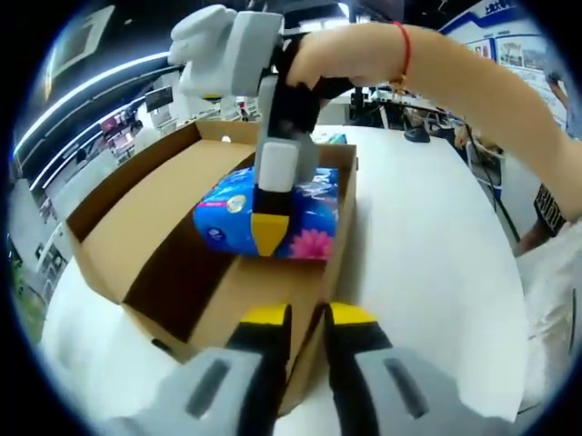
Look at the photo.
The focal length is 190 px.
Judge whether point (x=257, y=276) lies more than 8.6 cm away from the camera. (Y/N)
Y.
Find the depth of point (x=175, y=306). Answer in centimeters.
15.6 cm.
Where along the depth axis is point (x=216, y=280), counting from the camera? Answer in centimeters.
20.9 cm.
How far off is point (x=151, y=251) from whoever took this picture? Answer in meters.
0.134 m.
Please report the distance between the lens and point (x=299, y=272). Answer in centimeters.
21.4 cm.
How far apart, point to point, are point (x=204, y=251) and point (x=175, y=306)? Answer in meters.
0.074 m.
